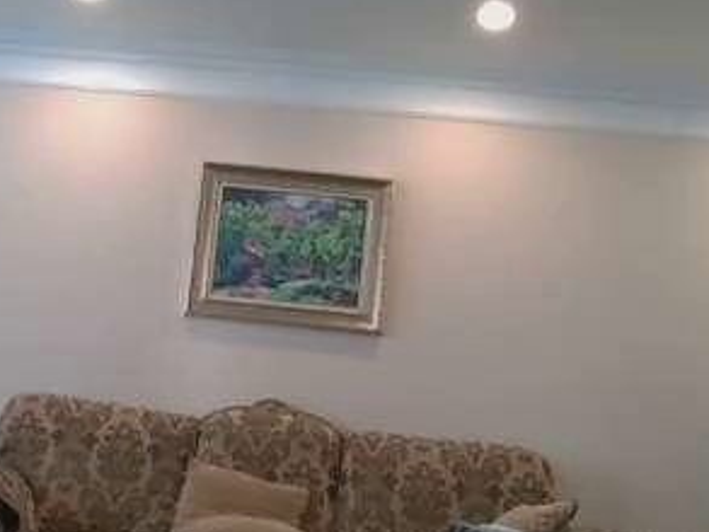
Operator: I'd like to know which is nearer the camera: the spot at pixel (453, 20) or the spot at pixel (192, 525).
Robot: Measured from the camera, the closer of the spot at pixel (453, 20) and the spot at pixel (192, 525) is the spot at pixel (192, 525).
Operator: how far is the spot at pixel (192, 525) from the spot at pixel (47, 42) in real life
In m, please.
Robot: The direct distance between the spot at pixel (47, 42) and the spot at pixel (192, 525) works out to 2.30m.
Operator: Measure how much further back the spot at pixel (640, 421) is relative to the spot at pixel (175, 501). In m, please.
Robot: In this image, the spot at pixel (640, 421) is behind the spot at pixel (175, 501) by roughly 0.64m.
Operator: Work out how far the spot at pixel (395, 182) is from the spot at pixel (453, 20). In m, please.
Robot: The straight-line distance between the spot at pixel (395, 182) and the spot at pixel (453, 20) is 0.69m.
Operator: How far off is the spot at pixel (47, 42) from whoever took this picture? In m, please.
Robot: The range from the camera to the spot at pixel (47, 42) is 4.06m.
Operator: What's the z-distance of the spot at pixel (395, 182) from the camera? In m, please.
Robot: From the viewpoint of this photo, the spot at pixel (395, 182) is 4.12m away.
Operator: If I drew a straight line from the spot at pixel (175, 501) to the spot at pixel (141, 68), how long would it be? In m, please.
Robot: The Euclidean distance from the spot at pixel (175, 501) to the spot at pixel (141, 68) measures 1.90m.
